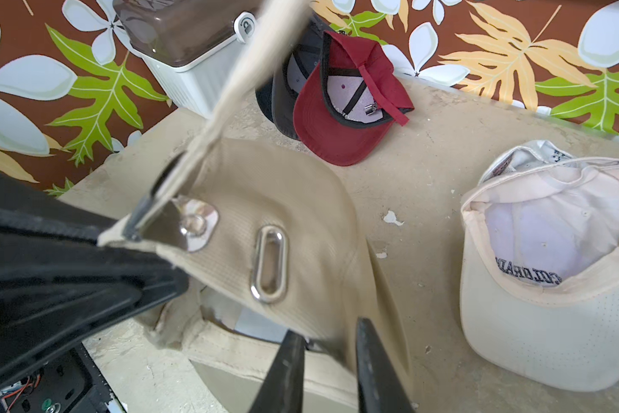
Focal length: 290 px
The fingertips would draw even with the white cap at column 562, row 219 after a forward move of 0.261 m.
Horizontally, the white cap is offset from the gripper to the right.
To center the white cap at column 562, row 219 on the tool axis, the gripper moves 0.316 m to the right and 0.134 m down.
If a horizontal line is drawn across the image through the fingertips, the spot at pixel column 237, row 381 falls below it.
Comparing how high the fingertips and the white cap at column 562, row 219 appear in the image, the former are lower.
